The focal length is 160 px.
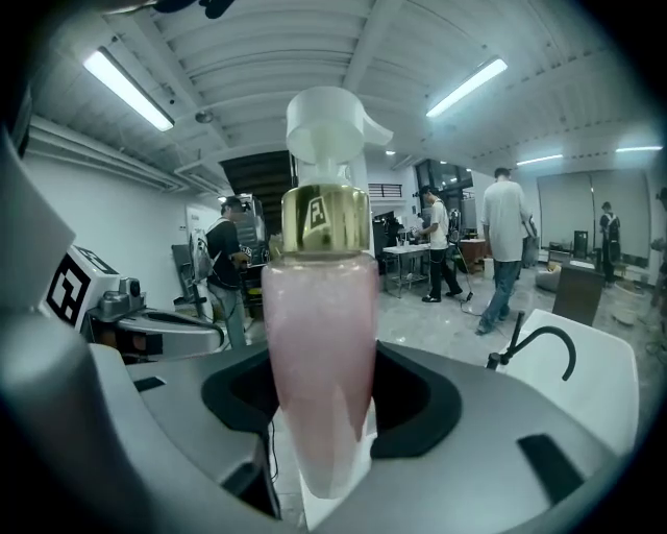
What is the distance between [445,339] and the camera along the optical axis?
128.8 cm

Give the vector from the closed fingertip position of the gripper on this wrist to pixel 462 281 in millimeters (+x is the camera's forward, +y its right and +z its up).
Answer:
(2513, 2564, -287)

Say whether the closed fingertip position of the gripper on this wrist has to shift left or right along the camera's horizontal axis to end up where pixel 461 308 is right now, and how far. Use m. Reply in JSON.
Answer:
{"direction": "right", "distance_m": 1.729}

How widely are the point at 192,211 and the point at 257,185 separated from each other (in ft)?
6.600

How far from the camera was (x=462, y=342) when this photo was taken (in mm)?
1179

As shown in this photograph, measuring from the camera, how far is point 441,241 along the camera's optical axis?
6.223 ft

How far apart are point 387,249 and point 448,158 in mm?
2669

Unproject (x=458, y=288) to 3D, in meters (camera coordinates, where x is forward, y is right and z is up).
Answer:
(2.107, 1.972, -0.387)

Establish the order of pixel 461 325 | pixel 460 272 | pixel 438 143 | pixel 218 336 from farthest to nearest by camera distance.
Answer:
pixel 460 272 → pixel 438 143 → pixel 461 325 → pixel 218 336

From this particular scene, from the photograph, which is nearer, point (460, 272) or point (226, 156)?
point (226, 156)

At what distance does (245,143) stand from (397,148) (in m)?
2.694

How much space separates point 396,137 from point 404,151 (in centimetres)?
34.6

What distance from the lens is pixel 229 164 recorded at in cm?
228.1

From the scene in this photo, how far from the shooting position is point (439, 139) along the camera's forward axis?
2187mm

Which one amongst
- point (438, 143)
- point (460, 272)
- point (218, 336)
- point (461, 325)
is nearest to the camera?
point (218, 336)

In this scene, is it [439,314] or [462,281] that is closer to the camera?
[439,314]

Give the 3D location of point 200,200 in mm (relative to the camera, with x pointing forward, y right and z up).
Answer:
(3330, -3597, 1710)

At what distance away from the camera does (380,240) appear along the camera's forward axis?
2.850 meters

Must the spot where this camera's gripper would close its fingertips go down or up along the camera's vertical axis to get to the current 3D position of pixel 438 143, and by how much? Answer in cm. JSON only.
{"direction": "up", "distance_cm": 245.2}

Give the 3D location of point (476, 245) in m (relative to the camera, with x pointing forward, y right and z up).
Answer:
(2.827, 3.234, 0.417)

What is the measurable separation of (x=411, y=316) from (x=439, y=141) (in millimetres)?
3262

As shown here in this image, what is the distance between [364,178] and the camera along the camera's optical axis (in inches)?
90.76

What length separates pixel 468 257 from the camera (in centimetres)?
303.3

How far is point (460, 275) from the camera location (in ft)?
9.609

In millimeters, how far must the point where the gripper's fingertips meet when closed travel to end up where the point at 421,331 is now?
1830

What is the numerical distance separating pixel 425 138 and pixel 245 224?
3.631 m
